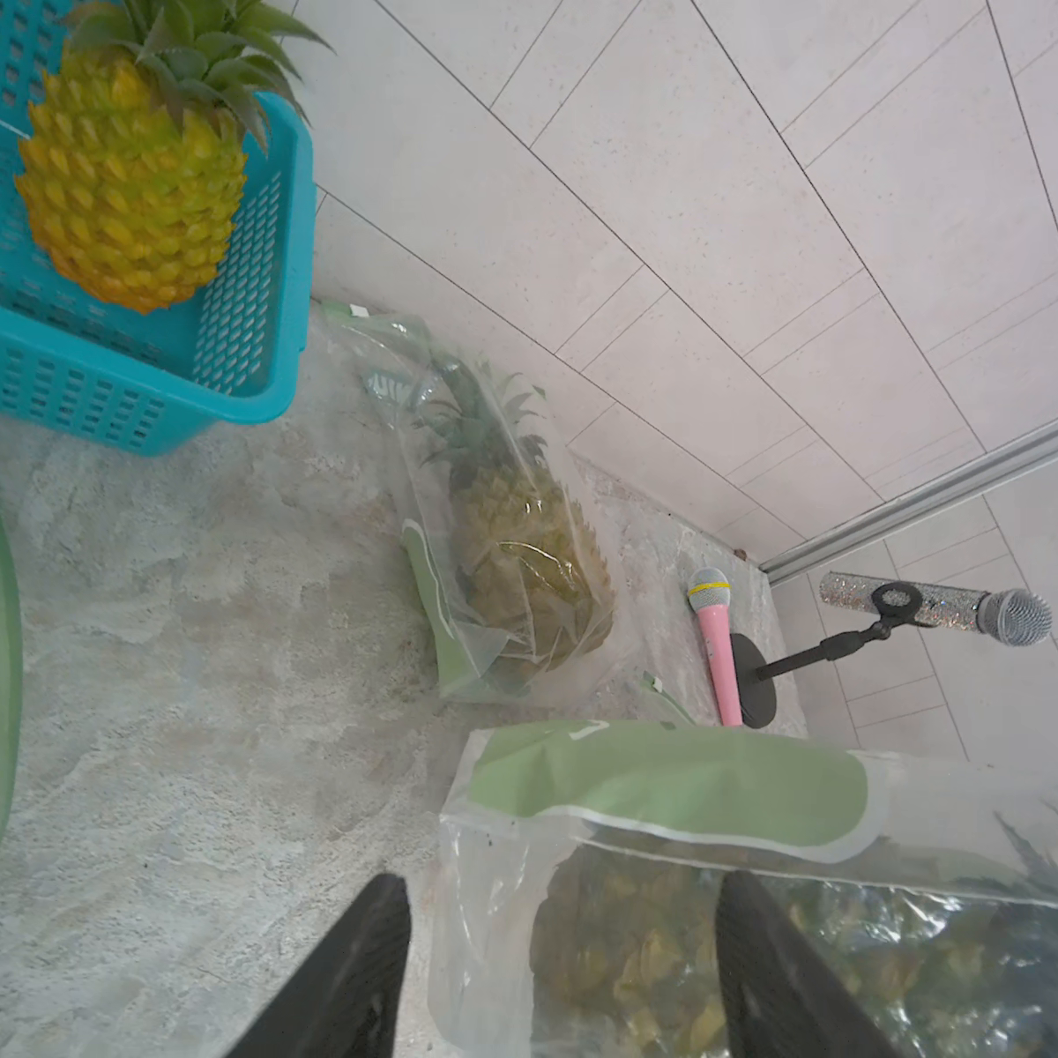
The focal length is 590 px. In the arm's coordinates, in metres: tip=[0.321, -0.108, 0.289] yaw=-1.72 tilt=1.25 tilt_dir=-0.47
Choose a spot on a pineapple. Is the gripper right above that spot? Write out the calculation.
Pineapple: pixel (129, 185)
Spot straight below the gripper: (137, 981)
Gap right in the image ~ -0.146 m
Gap up in the image ~ 0.305 m
Image right, in the arm's axes = (cos(yaw), sin(yaw)) = (cos(-1.72), sin(-1.72)) = (-0.149, -0.989)
Image up, in the arm's axes = (-sin(yaw), cos(yaw)) = (0.989, -0.149)
Move = gap right * image right + gap up * image up = -0.146 * (-0.149, -0.989) + 0.305 * (0.989, -0.149) = (0.323, 0.099) m
Goal = tip + move = (0.321, -0.108) + (0.323, 0.099) = (0.644, -0.009) m
Length of the move = sqrt(0.323**2 + 0.099**2) = 0.338 m
Lined up (within 0.02 m)? 0.338 >= 0.02, so no
